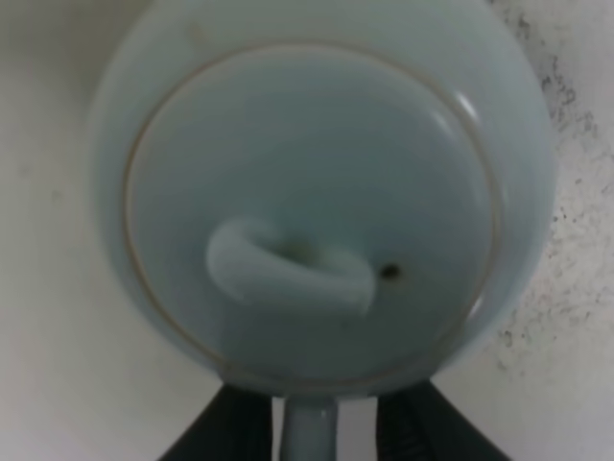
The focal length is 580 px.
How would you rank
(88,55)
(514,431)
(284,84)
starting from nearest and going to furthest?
(284,84)
(88,55)
(514,431)

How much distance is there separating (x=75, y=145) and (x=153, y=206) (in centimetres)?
8.9

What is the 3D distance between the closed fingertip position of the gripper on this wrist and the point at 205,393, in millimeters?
71

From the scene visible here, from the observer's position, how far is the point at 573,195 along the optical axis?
14.5 centimetres

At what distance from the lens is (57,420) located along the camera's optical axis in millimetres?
193

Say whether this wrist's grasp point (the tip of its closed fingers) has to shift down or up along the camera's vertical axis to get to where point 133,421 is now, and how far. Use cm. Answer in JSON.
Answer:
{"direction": "down", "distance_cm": 3.0}

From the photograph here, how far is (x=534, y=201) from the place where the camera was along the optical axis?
0.144 metres

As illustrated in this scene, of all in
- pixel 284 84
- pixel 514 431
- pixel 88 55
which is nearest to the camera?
pixel 284 84

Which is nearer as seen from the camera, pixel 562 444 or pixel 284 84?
pixel 284 84

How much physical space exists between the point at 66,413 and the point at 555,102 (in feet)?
0.563

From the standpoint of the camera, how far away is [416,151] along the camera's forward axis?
7.2 centimetres

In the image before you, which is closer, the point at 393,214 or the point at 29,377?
the point at 393,214

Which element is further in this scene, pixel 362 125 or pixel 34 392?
pixel 34 392

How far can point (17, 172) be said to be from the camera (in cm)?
15.7

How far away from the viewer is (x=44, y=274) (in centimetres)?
17.0

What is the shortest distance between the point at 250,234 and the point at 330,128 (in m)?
0.017

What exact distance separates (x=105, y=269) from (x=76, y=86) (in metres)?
0.052

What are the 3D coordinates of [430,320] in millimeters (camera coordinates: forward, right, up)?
(78, 16, -11)

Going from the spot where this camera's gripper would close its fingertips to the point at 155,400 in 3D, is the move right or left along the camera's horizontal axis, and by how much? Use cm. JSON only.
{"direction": "left", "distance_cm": 5.2}

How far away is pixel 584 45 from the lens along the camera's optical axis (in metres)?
0.131

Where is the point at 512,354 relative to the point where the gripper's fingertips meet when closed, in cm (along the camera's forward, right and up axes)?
(4.1, 5.3, -0.4)

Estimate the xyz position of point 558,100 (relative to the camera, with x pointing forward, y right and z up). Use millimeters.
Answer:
(136, 57, 31)

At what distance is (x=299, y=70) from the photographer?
7.1 centimetres

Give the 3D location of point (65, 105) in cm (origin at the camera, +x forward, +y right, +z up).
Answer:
(14.8, -6.2, 3.3)

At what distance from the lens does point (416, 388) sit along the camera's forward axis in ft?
0.339

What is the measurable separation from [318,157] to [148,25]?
3.37 inches

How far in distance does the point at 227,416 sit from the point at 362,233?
0.041m
